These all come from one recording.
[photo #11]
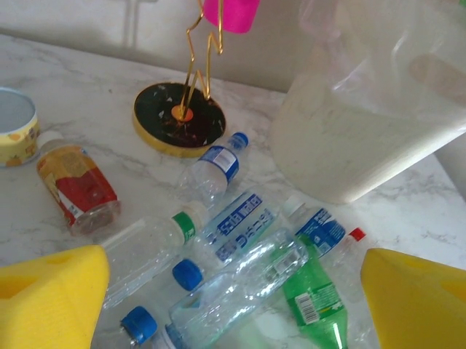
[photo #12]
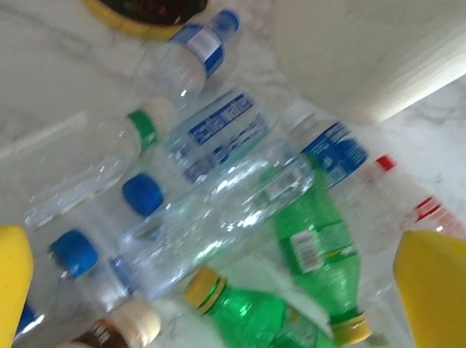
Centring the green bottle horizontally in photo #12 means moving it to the left.
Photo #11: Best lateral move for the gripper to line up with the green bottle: right.
